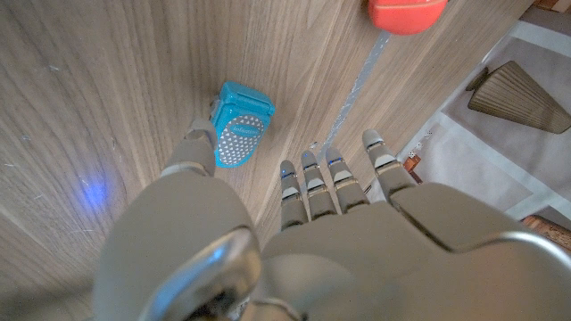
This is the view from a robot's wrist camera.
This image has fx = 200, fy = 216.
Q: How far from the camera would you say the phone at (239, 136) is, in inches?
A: About 7.4 in
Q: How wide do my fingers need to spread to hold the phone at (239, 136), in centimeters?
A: About 4.9 cm
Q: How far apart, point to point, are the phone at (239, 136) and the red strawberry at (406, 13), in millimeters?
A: About 167 mm
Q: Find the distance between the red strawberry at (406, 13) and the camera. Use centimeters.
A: About 15.8 cm
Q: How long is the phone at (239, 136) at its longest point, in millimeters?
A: About 80 mm
